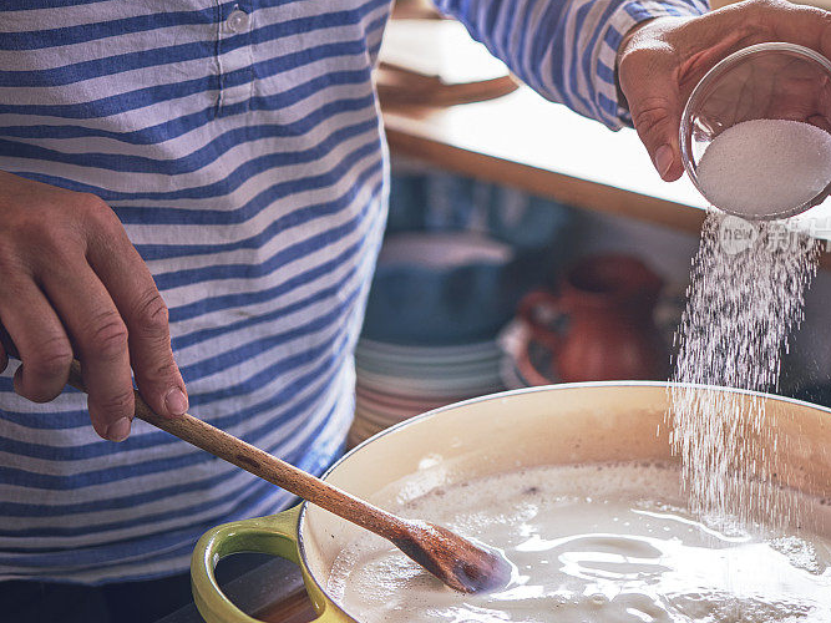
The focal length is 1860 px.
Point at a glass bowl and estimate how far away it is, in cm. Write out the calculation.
Pixel: (783, 145)
Edge pixels: (724, 211), (815, 51)
Size in the image = sqrt((815 - 724)^2 + (211 - 51)^2) = 184 px
Real size: about 8.6 cm
Depth = focal length * real size / size in the image = 1860 * 8.6 / 184 = 86.9 cm
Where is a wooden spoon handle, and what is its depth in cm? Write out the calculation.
Pixel: (265, 466)
Edge pixels: (71, 371), (403, 531)
Size in the image = sqrt((403 - 71)^2 + (531 - 371)^2) = 369 px
Real size: about 15.0 cm
Depth = focal length * real size / size in the image = 1860 * 15.0 / 369 = 75.6 cm
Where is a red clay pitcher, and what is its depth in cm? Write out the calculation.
Pixel: (599, 322)
Edge pixels: (520, 317), (653, 322)
Size in the image = sqrt((653 - 520)^2 + (322 - 317)^2) = 133 px
Real size: about 11.6 cm
Depth = focal length * real size / size in the image = 1860 * 11.6 / 133 = 162.2 cm
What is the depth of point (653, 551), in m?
0.842
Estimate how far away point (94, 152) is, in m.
0.889
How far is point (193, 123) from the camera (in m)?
0.914
